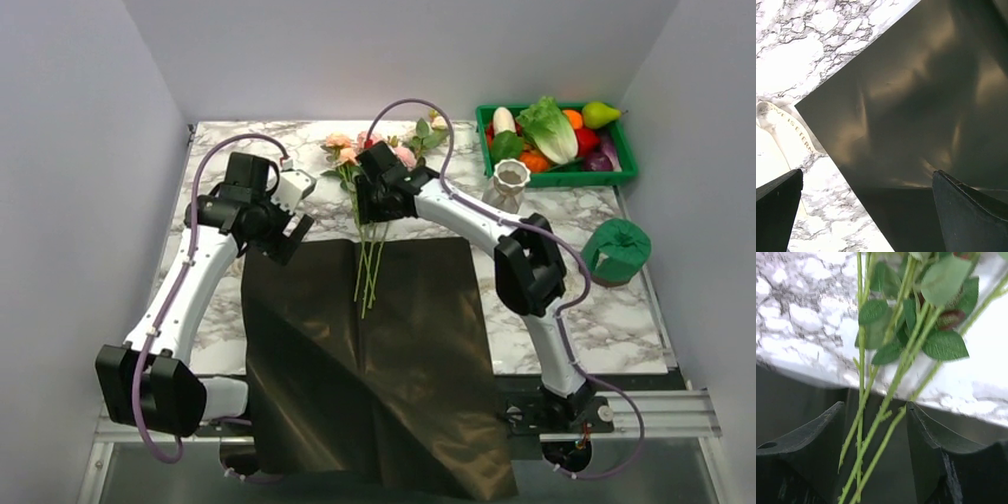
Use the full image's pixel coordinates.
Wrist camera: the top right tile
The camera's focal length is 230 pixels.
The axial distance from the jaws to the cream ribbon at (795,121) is sixteen centimetres.
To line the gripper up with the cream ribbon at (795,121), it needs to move eleven centimetres to the left.
